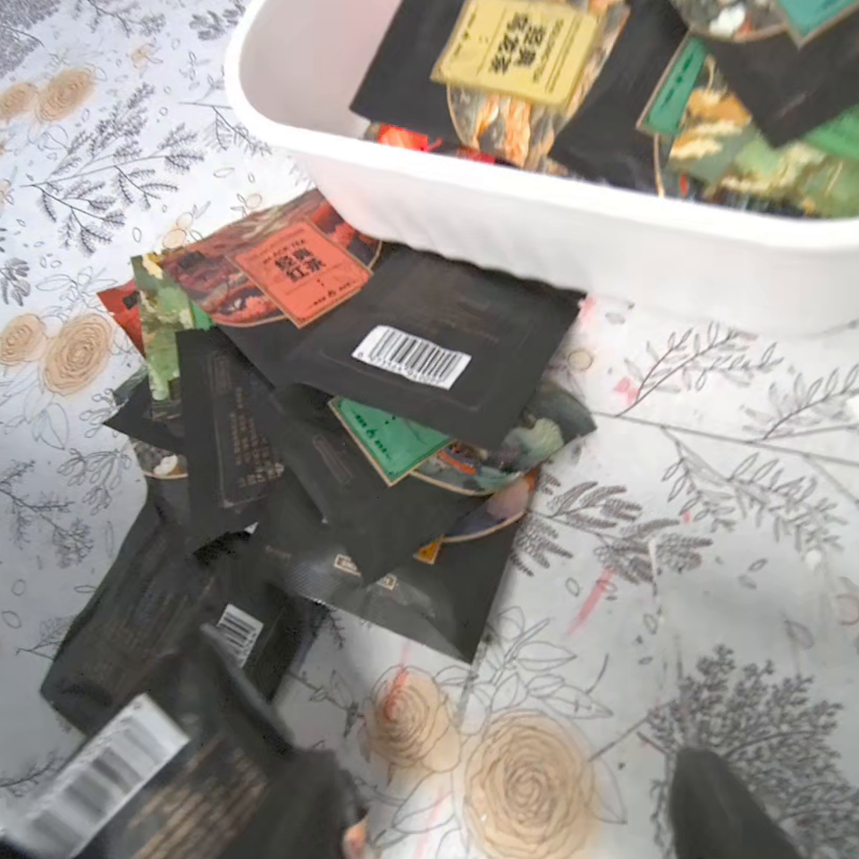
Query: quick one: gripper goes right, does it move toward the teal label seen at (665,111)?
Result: Yes
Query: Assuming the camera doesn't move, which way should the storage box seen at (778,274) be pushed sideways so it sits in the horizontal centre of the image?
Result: left
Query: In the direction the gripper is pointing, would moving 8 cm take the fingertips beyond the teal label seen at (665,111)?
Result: No
